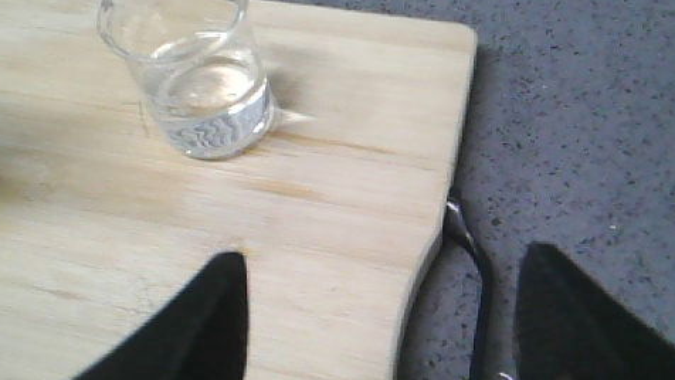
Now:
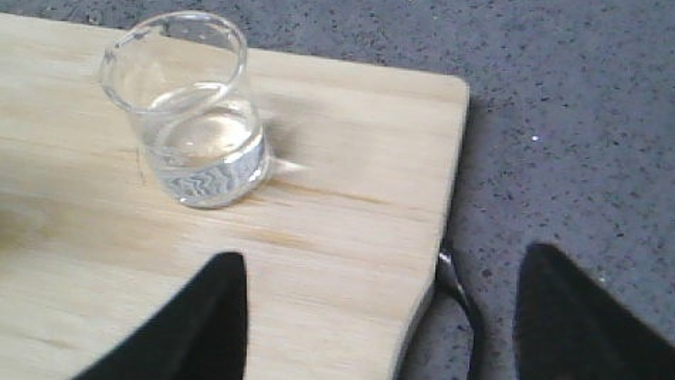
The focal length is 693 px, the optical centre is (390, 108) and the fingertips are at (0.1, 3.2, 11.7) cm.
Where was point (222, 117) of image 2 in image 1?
[224, 68]
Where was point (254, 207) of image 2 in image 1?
[259, 158]
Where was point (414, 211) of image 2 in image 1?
[422, 161]
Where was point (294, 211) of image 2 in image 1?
[299, 162]
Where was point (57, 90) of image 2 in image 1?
[57, 43]
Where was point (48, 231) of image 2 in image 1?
[53, 184]
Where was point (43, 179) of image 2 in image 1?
[46, 132]
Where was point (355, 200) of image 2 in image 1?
[361, 150]
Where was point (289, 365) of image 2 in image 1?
[298, 312]
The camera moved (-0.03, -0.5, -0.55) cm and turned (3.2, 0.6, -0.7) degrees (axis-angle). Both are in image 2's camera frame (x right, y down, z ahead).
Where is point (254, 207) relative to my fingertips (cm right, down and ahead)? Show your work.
In image 1: (259, 158)
Lens distortion: small
Corrected for the turn = (259, 158) rotated by (-3.2, -0.6, 0.7) degrees = (250, 196)
Parallax in y = 196 − 207 = -11 px
Pixels from centre = 196 − 108 = 88 px
Depth = (focal length × move down − pixels from centre × move ahead) / parallax = (693 × (-0.5) − 88 × (-0.55)) / (-11) = (-346.5 − (-48.4)) / (-11) = -298.1 / (-11) = 27.1 cm
Right of the camera = (x − centre x) × depth / focal length = (254 − 390) × 27.1 / 693 = -5.3 cm
Down from the camera = (y − centre y) × depth / focal length = (207 − 108) × 27.1 / 693 = 3.9 cm
Offset = (right, down, depth) − fingertips = (-5.3, 3.9, 27.1) − (0.1, 3.2, 11.7) = (-5.4, 0.7, 15.4) cm
Between the fingers? no
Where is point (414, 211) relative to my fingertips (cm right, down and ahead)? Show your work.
In image 1: (422, 161)
Lens distortion: small
Corrected for the turn = (422, 161) rotated by (-3.2, -0.6, 0.7) degrees = (414, 200)
Parallax in y = 200 − 211 = -11 px
Pixels from centre = 200 − 108 = 92 px
Depth = (focal length × move down − pixels from centre × move ahead) / parallax = (693 × (-0.5) − 92 × (-0.55)) / (-11) = (-346.5 − (-50.6)) / (-11) = -295.9 / (-11) = 26.9 cm
Right of the camera = (x − centre x) × depth / focal length = (414 − 390) × 26.9 / 693 = 0.9 cm
Down from the camera = (y − centre y) × depth / focal length = (211 − 108) × 26.9 / 693 = 4.0 cm
Offset = (right, down, depth) − fingertips = (0.9, 4.0, 26.9) − (0.1, 3.2, 11.7) = (0.8, 0.8, 15.2) cm
Between the fingers? no
